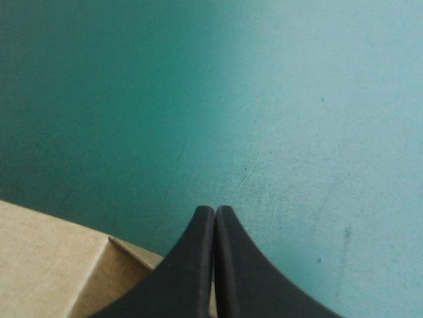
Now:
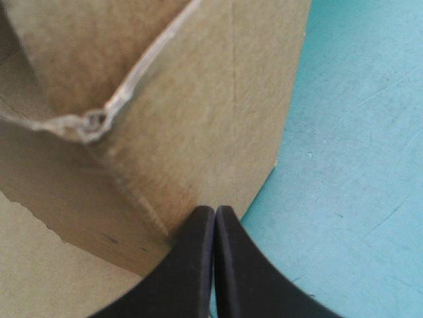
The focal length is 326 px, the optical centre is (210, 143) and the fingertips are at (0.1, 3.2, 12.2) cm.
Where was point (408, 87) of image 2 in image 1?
[259, 169]
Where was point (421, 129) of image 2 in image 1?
[278, 200]
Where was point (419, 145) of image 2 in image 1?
[280, 213]
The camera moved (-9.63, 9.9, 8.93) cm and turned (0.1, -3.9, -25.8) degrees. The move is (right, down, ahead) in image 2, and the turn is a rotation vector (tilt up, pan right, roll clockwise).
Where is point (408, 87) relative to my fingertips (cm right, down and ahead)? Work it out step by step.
In image 1: (259, 169)
Lens distortion: small
With the camera's turn undone = (259, 169) rotated by (-0.1, 3.9, 25.8) degrees = (265, 194)
Shift in x = 265 - 408 = -143 px
Pixels from centre = 265 - 210 = 55 px
Depth = (focal length * move right - pixels from centre * move ahead) / shift = (326 * (-9.63) - 55 * 8.93) / (-143) = (-3139.38 - 491.15) / (-143) = -3630.53 / (-143) = 25.4 cm
Right of the camera: about 15.2 cm
Down from the camera: about -4.3 cm
From the fingertips = (right, down, depth) - fingertips = (15.2, -4.3, 25.4) - (0.1, 3.2, 12.2) = (15.1, -7.5, 13.2) cm
Between the fingers? no
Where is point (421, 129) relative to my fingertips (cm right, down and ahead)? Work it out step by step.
In image 1: (278, 200)
Lens distortion: small
With the camera's turn undone = (278, 200) rotated by (-0.1, 3.9, 25.8) degrees = (268, 231)
Shift in x = 268 - 421 = -153 px
Pixels from centre = 268 - 210 = 58 px
Depth = (focal length * move right - pixels from centre * move ahead) / shift = (326 * (-9.63) - 58 * 8.93) / (-153) = (-3139.38 - 517.94) / (-153) = -3657.32 / (-153) = 23.9 cm
Right of the camera: about 15.3 cm
Down from the camera: about -1.0 cm
From the fingertips = (right, down, depth) - fingertips = (15.3, -1.0, 23.9) - (0.1, 3.2, 12.2) = (15.2, -4.2, 11.7) cm
Between the fingers? no
